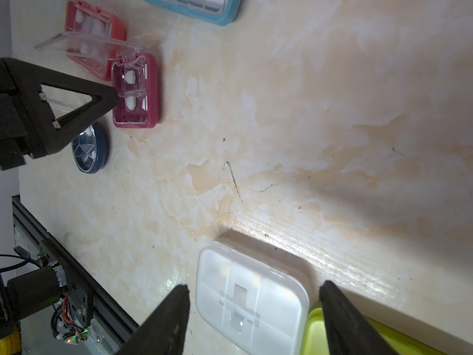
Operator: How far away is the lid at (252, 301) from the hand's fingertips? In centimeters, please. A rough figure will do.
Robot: 8
